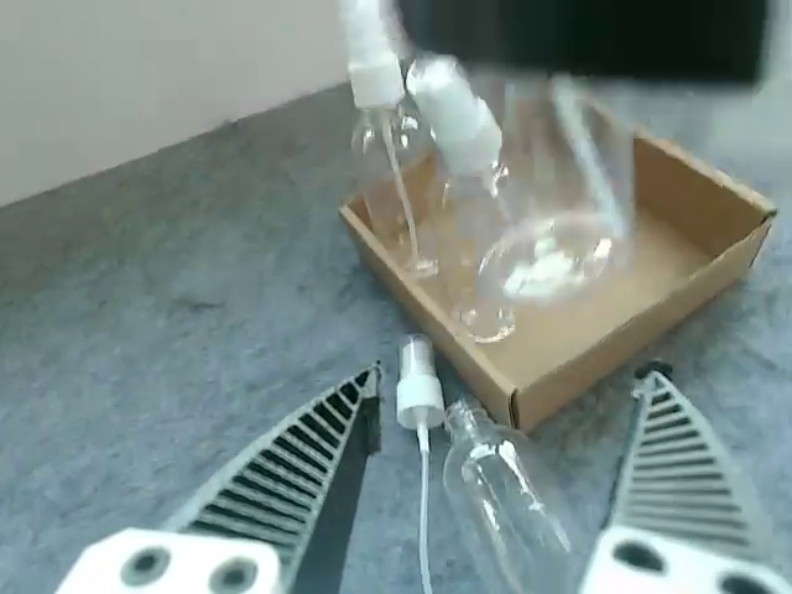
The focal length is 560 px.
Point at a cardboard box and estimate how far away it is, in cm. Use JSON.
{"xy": [702, 225], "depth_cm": 29.1}
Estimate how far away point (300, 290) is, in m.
0.34
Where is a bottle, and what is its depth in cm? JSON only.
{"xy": [512, 514], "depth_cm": 23.6}
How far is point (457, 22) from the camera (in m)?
0.09
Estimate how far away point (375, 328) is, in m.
0.31
